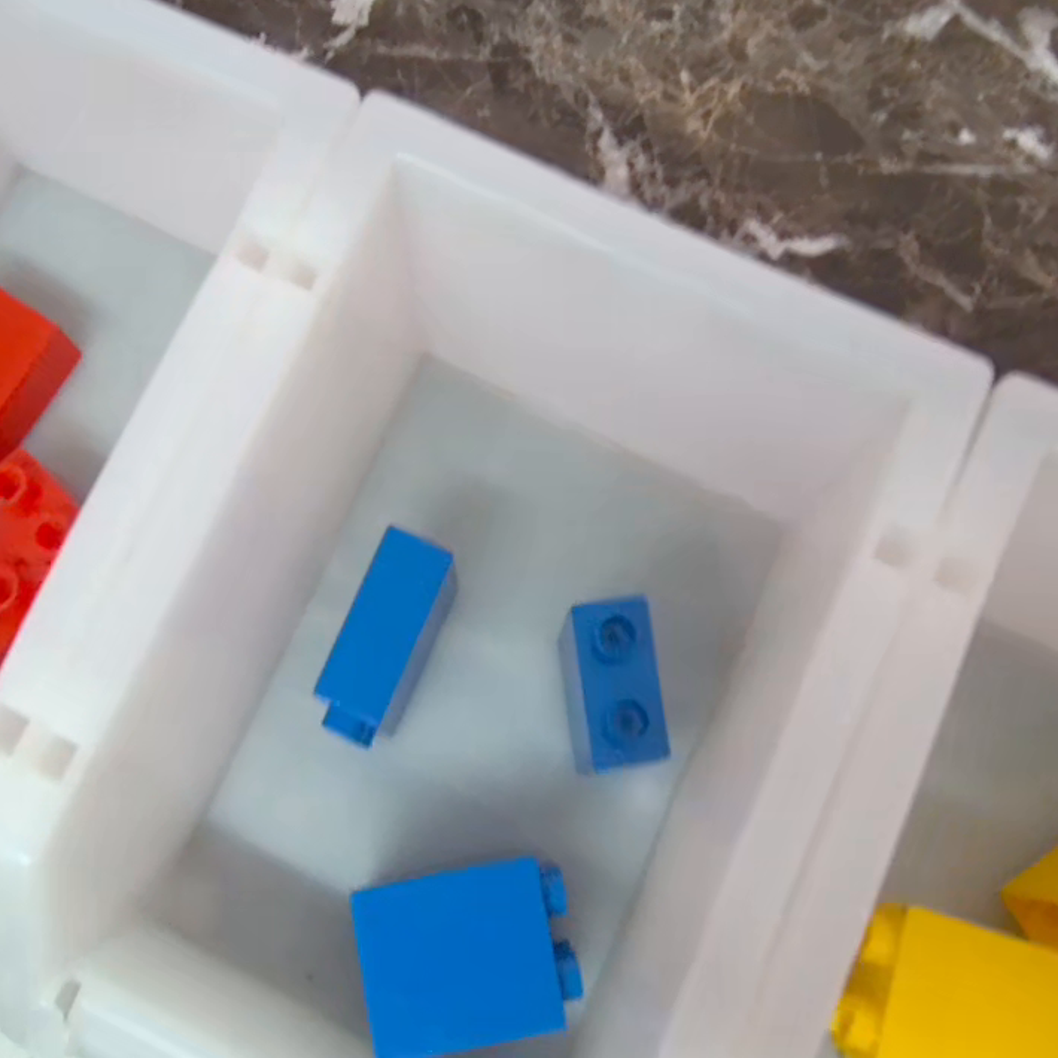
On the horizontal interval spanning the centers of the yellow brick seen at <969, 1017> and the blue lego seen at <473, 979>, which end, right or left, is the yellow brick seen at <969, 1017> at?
right

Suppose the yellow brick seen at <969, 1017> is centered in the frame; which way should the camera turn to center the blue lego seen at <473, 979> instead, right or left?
left

